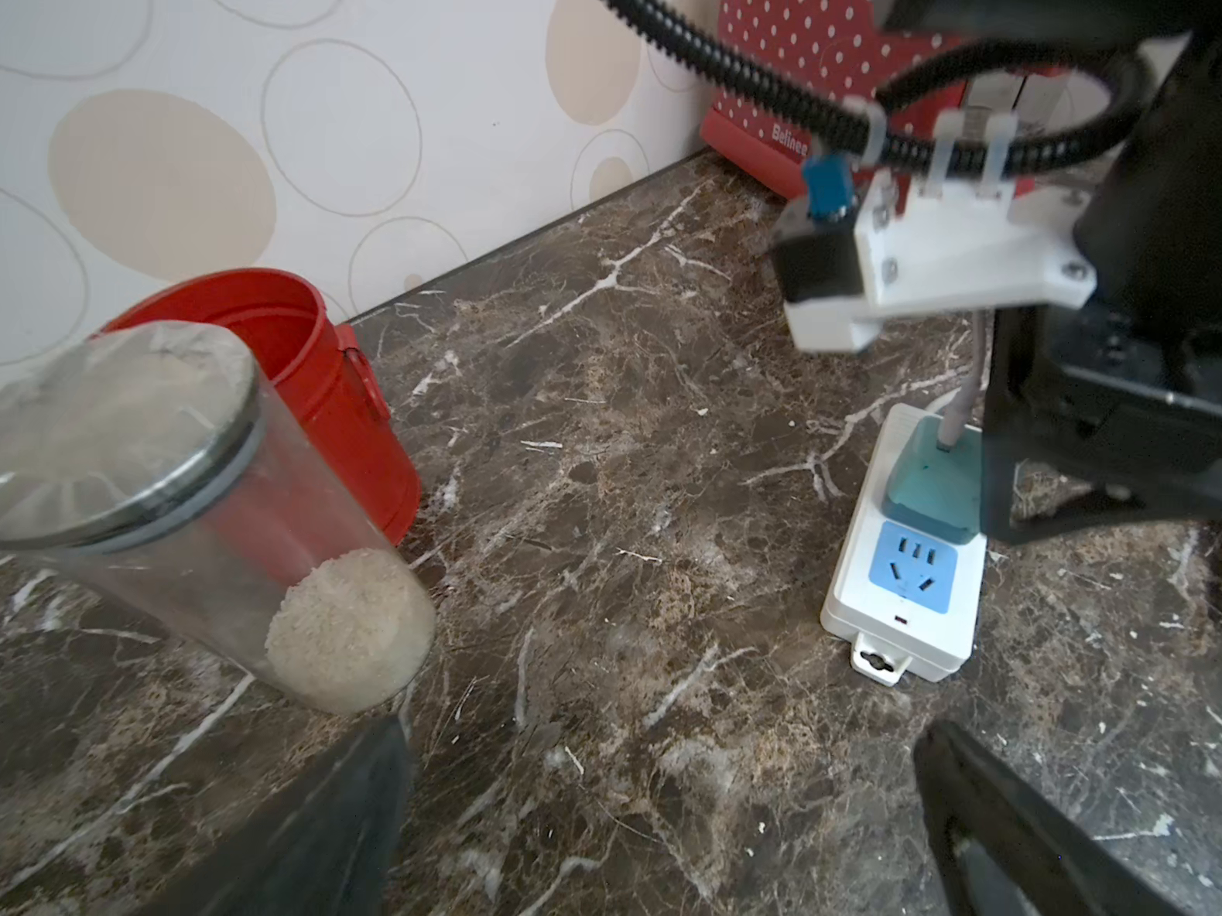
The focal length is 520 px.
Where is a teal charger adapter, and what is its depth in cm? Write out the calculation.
Pixel: (934, 488)
Edge pixels: (923, 532), (959, 438)
Size in the image = √((959 - 923)² + (532 - 438)²) = 101 px
Real size ≈ 4.6 cm
Depth = focal length × real size / size in the image = 520 × 4.6 / 101 = 23.7 cm
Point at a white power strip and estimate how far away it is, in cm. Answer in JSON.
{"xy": [908, 634], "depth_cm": 22.0}
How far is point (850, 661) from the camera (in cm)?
24.4
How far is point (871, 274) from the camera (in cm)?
15.7
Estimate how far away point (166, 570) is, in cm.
13.6
